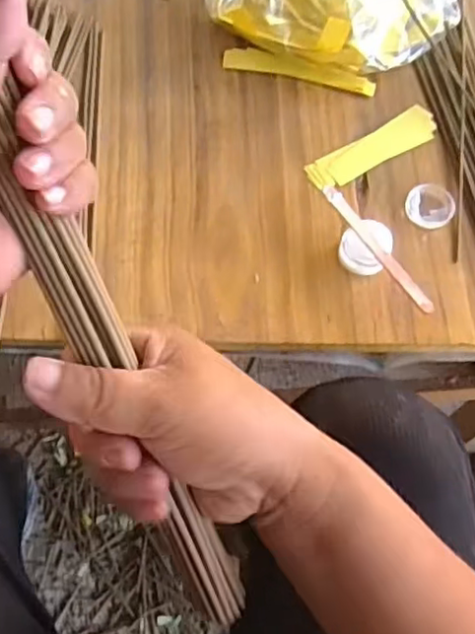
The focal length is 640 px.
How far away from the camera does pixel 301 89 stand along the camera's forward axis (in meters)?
0.565

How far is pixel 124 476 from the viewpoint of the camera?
249 millimetres

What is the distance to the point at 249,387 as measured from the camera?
260 mm

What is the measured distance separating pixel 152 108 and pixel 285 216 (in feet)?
0.495

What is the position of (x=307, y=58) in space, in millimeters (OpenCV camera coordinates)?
(61, -225, 557)

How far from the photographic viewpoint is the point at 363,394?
42.5cm

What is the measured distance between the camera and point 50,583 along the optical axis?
0.756 m

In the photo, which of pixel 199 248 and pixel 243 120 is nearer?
pixel 199 248

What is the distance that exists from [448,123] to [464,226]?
0.343 feet

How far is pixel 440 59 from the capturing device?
1.926 ft

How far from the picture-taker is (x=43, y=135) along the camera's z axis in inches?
8.53

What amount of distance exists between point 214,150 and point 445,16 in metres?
0.266

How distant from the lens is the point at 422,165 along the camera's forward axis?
0.535 metres

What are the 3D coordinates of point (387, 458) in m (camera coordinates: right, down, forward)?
(0.093, 0.088, 0.398)

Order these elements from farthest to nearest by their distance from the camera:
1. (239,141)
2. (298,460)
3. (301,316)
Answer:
(239,141) → (301,316) → (298,460)

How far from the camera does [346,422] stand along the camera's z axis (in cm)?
40.9

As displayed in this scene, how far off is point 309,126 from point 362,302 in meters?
0.170

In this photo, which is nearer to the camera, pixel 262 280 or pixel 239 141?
pixel 262 280

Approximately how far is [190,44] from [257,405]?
43.1cm

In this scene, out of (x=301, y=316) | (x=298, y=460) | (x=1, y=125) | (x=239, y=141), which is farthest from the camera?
(x=239, y=141)

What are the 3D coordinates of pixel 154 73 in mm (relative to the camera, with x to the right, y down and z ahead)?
(-73, -214, 556)

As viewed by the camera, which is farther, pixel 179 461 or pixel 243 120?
pixel 243 120

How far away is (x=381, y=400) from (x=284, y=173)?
209 millimetres
